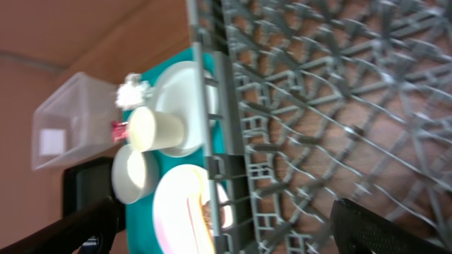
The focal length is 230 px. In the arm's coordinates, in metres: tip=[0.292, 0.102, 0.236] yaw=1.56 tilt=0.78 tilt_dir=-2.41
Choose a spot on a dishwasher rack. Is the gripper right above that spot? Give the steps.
Dishwasher rack: pixel (333, 67)
Where the gripper would land: (328, 171)
Error right in the image ≈ 0.013 m
Error up in the image ≈ 0.133 m
Image right, in the arm's axes = (cos(yaw), sin(yaw)) = (cos(1.56), sin(1.56)) = (0.011, 1.000)
Image up, in the arm's axes = (-sin(yaw), cos(yaw)) = (-1.000, 0.011)
Move = error right * image right + error up * image up = 0.013 * (0.011, 1.000) + 0.133 * (-1.000, 0.011) = (-0.133, 0.014) m
New position = tip + move = (0.292, 0.102) + (-0.133, 0.014) = (0.159, 0.116) m
Distance to move = sqrt((-0.133)^2 + 0.014^2) = 0.134 m
Lined up (within 0.02 m)? 0.134 >= 0.02, so no
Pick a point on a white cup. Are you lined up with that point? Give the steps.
White cup: pixel (156, 129)
Where the gripper would land: (328, 171)
Error right in the image ≈ -0.244 m
Error up in the image ≈ 0.060 m
Image right, in the arm's axes = (cos(yaw), sin(yaw)) = (cos(1.56), sin(1.56)) = (0.011, 1.000)
Image up, in the arm's axes = (-sin(yaw), cos(yaw)) = (-1.000, 0.011)
Move = error right * image right + error up * image up = -0.244 * (0.011, 1.000) + 0.060 * (-1.000, 0.011) = (-0.063, -0.243) m
New position = tip + move = (0.292, 0.102) + (-0.063, -0.243) = (0.229, -0.141) m
Distance to move = sqrt((-0.063)^2 + (-0.243)^2) = 0.251 m
Lined up (within 0.02 m)? 0.251 >= 0.02, so no
